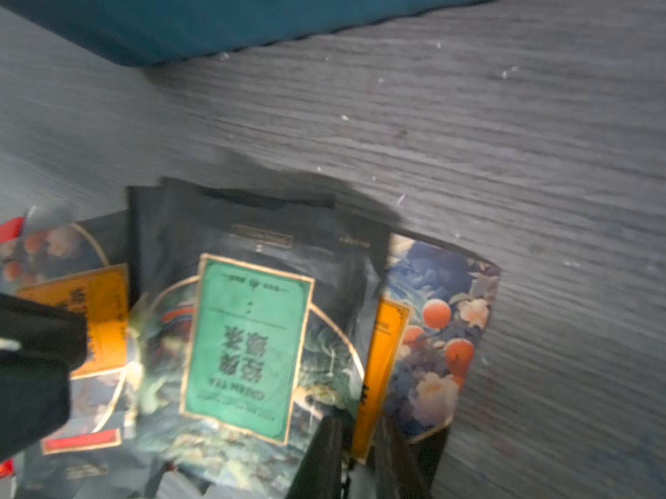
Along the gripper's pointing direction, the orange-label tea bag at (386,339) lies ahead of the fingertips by 7 mm.
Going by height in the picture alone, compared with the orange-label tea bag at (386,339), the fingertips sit lower.
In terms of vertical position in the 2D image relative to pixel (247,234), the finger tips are further down.
